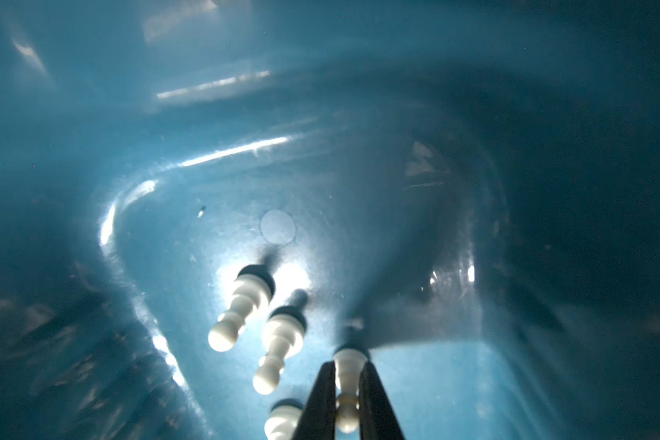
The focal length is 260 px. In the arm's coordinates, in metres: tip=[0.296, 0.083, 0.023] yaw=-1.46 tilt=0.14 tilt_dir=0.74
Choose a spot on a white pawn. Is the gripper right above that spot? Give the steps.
White pawn: pixel (347, 376)
Going straight down, the gripper lands at: (346, 377)
Offset right in the image: about 0.000 m
Offset up in the image: about 0.000 m
Image right, in the arm's axes = (cos(yaw), sin(yaw)) = (cos(-1.46), sin(-1.46)) = (0.111, -0.994)
Image up, in the arm's axes = (-sin(yaw), cos(yaw)) = (0.994, 0.111)
Move = offset right * image right + offset up * image up = 0.000 * (0.111, -0.994) + 0.000 * (0.994, 0.111) = (0.000, 0.000) m
Goal = tip + move = (0.296, 0.083) + (0.000, 0.000) = (0.296, 0.083) m
Length of the move = sqrt(0.000^2 + 0.000^2) = 0.000 m
Lined up (within 0.02 m)? 0.000 < 0.02, so yes
